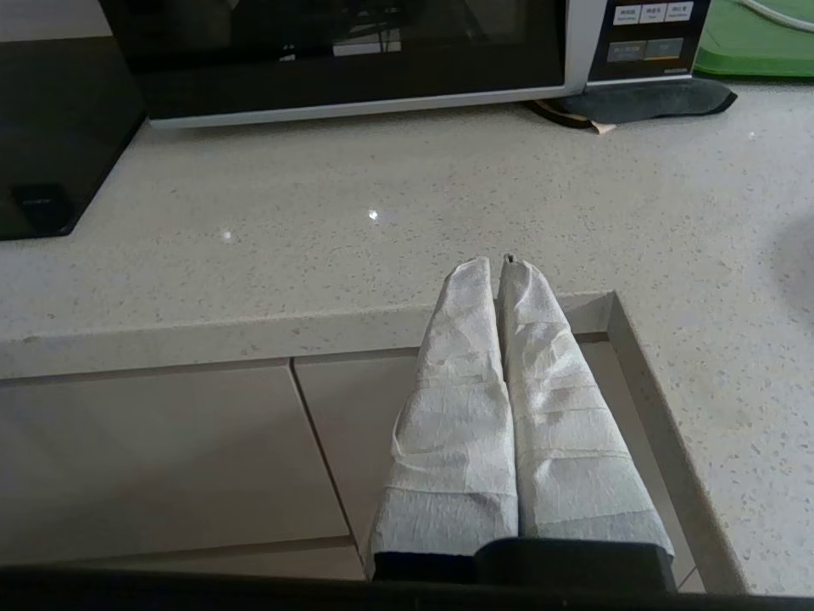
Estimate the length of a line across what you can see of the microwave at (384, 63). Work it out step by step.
Real size ≈ 45.5 cm
Edges: (126, 63), (693, 63)
Apparent size = 693 - 126 = 567 px
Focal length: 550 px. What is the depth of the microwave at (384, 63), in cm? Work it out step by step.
Depth = focal length × real size / apparent size = 550 × 45.5 / 567 = 44.1 cm
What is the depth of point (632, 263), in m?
0.345
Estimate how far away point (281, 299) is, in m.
0.339
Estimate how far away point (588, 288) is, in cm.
33.4
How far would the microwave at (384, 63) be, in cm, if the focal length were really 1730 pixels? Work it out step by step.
Depth = focal length × real size / apparent size = 1730 × 45.5 / 567 = 138.8 cm
